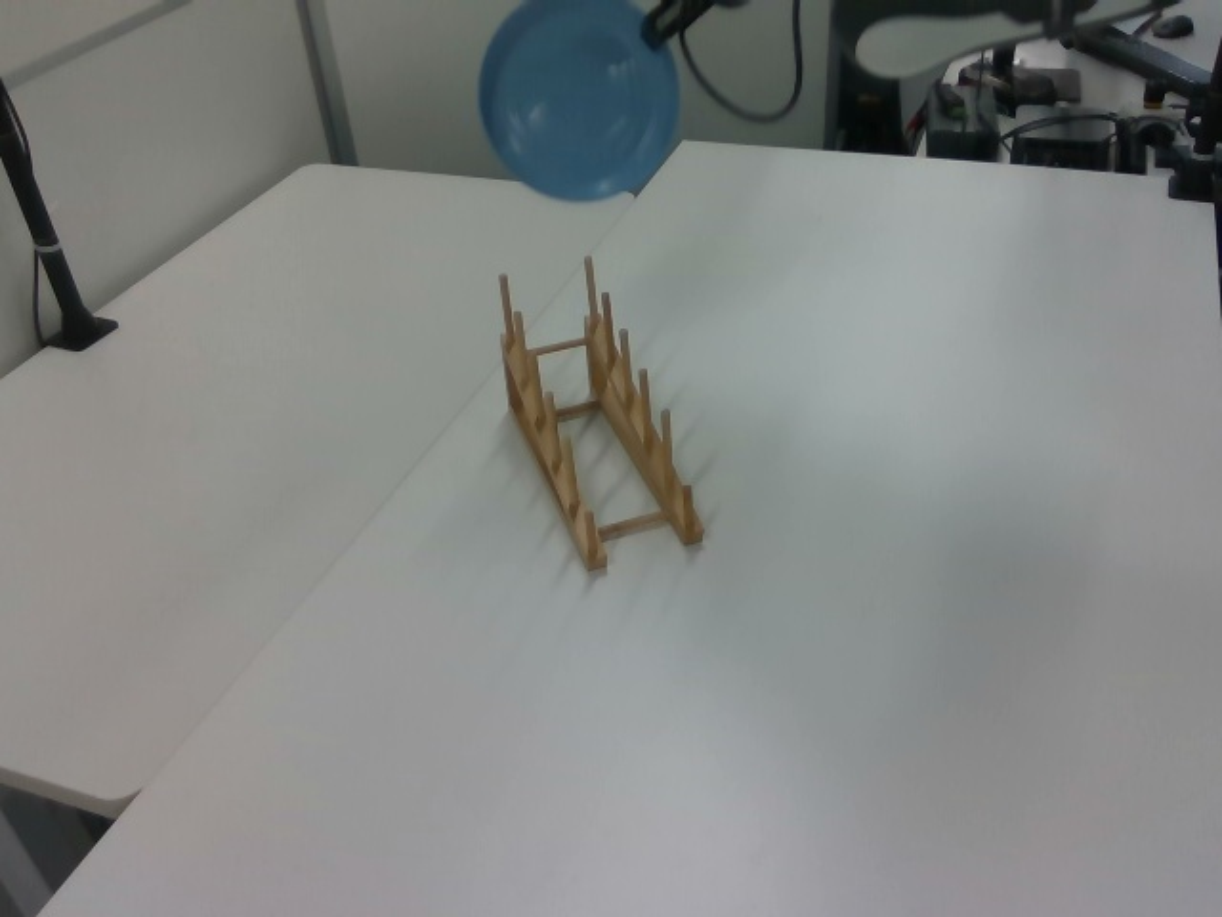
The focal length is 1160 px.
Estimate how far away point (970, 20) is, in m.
0.856
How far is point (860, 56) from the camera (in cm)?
90.1
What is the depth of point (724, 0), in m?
1.009
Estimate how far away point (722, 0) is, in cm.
100.9
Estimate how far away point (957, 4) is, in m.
0.850
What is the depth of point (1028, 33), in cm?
86.5
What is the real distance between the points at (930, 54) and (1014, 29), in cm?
6.1
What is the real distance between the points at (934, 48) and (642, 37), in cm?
33.9
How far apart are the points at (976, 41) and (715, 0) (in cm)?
24.4
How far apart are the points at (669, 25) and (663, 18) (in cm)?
0.8
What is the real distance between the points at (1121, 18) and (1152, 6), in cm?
2.1
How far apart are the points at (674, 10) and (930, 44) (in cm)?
25.6
